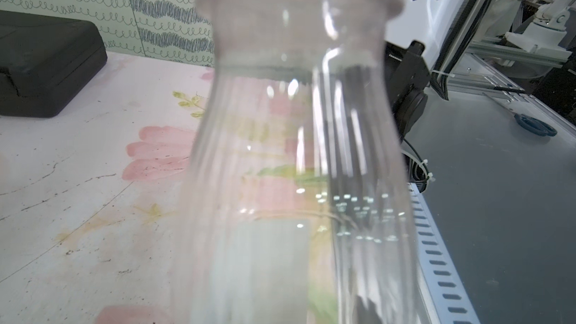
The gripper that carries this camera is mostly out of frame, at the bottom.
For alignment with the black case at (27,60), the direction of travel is left.
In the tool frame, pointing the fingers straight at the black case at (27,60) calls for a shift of 0.322 meters to the left and 0.075 meters up.
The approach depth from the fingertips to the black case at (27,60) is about 0.259 meters.
